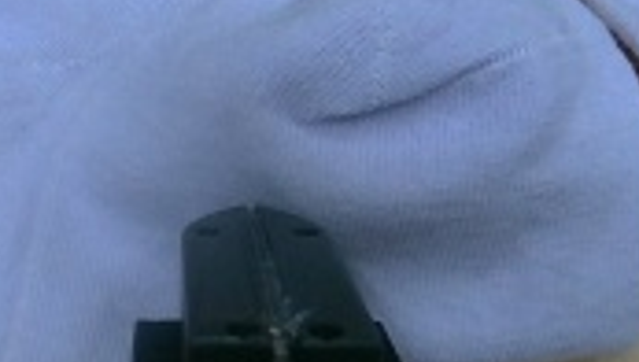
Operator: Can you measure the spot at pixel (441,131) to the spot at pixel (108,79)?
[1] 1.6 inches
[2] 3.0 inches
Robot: [1] 1.6 inches
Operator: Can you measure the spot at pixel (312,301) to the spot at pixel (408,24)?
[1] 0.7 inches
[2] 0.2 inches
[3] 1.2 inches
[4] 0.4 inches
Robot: [3] 1.2 inches
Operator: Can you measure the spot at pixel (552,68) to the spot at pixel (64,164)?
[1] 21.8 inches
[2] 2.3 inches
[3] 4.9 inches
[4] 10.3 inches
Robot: [2] 2.3 inches
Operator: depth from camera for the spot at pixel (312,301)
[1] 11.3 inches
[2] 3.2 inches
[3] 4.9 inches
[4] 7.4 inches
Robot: [2] 3.2 inches
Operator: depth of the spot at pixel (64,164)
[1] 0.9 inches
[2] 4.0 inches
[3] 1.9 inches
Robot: [2] 4.0 inches
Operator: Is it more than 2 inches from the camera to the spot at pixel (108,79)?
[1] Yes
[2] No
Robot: [1] Yes
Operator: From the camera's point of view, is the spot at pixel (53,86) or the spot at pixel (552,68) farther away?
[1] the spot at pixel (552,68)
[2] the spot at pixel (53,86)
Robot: [2] the spot at pixel (53,86)
